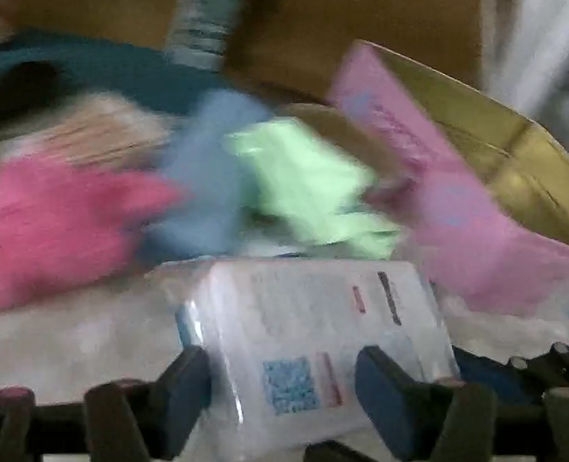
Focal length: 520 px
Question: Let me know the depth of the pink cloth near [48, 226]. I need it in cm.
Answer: Close to 17.7 centimeters.

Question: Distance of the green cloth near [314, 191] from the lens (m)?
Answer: The depth is 0.276 meters.

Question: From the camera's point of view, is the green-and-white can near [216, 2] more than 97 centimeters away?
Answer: No

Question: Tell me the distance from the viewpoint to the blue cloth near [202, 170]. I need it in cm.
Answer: Its depth is about 26.1 centimeters.

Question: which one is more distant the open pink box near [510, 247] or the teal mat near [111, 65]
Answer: Probably the teal mat.

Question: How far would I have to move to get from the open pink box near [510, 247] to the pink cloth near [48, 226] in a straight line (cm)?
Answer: It comes to 24.5 centimeters.

